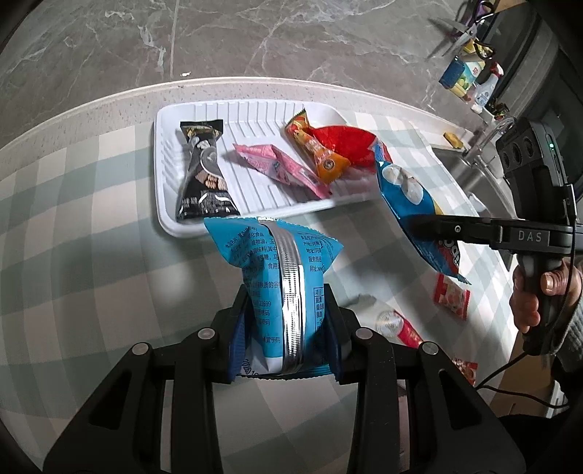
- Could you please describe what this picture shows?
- Two black grippers each hold a blue packet over a table with a checked covering, where a white tray contains several colourful packets and others lie nearby.
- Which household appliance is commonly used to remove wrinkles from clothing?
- An iron
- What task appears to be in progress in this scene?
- Sorting packets into a tray
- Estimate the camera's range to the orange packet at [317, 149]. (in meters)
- The camera sees the orange packet at [317, 149] at a depth of 0.255 m.
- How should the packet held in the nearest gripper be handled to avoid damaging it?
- Grip gently, without crushing it
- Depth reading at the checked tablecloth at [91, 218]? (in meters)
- The checked tablecloth at [91, 218] appears at a camera distance of 0.160 m.
